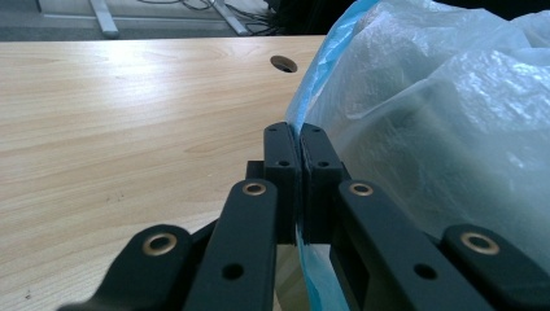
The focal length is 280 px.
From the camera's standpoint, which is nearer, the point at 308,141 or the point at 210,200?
the point at 308,141

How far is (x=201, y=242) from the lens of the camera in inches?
2.57

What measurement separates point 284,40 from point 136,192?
0.408 m

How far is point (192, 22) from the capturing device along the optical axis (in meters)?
1.713

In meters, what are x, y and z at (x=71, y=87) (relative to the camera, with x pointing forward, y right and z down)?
(0.301, -0.219, -0.073)

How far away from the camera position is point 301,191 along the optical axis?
0.293 ft

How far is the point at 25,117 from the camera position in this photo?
26.1 cm

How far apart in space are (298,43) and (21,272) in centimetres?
51.7

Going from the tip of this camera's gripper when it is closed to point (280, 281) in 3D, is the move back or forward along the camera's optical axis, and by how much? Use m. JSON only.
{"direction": "forward", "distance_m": 0.109}

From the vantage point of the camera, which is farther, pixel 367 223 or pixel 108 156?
pixel 108 156

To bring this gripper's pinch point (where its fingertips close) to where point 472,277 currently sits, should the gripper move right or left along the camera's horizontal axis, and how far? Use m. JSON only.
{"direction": "right", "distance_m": 0.032}

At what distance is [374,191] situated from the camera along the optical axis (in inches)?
2.92

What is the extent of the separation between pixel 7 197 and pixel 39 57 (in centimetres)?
18.6

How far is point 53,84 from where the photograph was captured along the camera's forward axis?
0.970 feet

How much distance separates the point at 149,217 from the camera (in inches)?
9.33

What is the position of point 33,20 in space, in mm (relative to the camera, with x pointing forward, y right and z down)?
(1264, -1092, -613)

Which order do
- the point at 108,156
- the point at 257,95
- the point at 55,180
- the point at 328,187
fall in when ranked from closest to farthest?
the point at 328,187, the point at 55,180, the point at 108,156, the point at 257,95

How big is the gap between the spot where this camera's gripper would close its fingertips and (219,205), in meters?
0.175

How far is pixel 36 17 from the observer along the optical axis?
1.285m

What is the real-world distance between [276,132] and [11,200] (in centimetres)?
23.0

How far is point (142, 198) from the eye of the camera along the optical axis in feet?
0.803

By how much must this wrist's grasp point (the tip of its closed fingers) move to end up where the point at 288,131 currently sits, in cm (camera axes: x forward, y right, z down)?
(0.4, 0.1, -0.5)

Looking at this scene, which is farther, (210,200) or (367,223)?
(210,200)

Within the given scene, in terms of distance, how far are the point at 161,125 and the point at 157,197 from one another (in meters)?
0.092

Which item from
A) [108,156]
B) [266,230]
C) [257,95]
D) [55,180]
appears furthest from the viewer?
[257,95]

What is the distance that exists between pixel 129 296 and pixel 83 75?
0.352 meters

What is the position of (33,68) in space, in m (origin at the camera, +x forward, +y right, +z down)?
(0.302, -0.261, -0.095)
